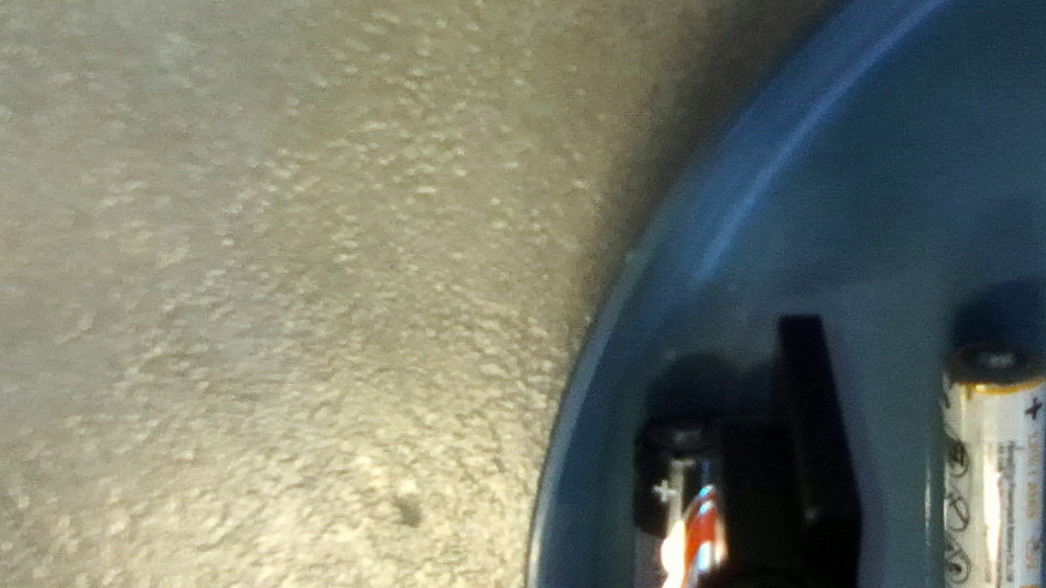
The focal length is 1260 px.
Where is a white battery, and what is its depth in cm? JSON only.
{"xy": [994, 503], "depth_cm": 17.8}
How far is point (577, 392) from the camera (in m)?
0.159
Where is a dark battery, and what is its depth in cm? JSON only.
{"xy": [684, 526], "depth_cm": 17.6}
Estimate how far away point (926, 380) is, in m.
0.183
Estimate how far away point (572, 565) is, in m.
0.175
